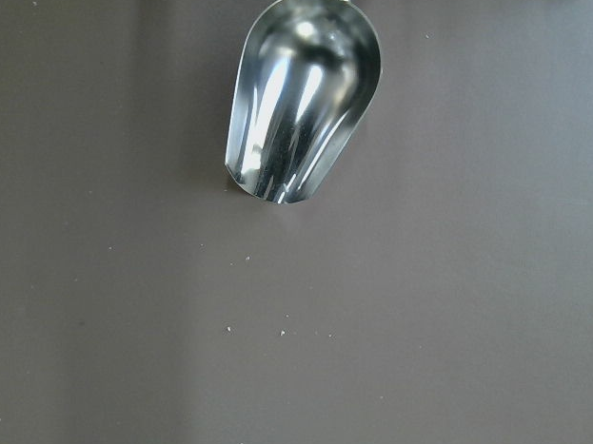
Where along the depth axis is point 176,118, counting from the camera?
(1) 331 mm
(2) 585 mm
(1) 331 mm
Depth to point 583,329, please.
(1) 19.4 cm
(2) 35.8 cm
(2) 35.8 cm
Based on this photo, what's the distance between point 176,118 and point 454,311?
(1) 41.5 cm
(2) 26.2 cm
(2) 26.2 cm
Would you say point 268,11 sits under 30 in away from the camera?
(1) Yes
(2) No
(1) Yes
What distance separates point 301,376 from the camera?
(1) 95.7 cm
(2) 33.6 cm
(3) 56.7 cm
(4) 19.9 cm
(2) 33.6 cm
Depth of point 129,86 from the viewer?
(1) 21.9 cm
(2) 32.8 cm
(2) 32.8 cm
